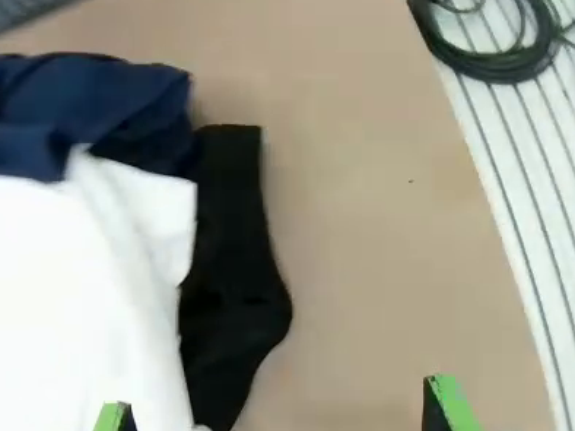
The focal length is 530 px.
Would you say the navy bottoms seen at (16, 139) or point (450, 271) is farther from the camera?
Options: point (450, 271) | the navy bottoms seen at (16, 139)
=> point (450, 271)
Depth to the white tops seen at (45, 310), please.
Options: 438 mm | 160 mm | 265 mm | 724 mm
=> 265 mm
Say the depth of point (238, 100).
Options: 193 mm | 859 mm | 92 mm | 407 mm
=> 407 mm
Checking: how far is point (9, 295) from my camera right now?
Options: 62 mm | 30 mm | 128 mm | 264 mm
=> 264 mm
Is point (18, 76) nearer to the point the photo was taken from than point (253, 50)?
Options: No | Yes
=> Yes
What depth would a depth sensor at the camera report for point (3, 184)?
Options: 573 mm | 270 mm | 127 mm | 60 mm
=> 270 mm
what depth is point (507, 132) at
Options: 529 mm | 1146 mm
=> 529 mm
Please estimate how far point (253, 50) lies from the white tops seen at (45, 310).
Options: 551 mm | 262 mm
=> 262 mm
